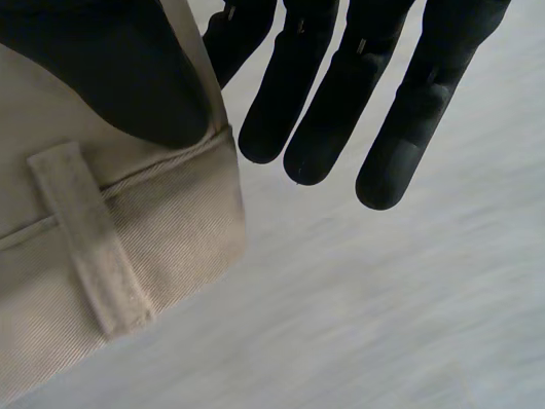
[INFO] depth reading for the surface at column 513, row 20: 70.2 cm
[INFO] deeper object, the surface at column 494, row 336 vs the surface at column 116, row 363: the surface at column 494, row 336
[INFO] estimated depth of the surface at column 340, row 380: 57.5 cm
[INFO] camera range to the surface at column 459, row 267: 63.9 cm
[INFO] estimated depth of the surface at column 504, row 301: 65.6 cm
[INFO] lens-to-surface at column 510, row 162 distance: 67.8 cm
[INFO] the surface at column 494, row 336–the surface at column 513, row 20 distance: 53.3 cm
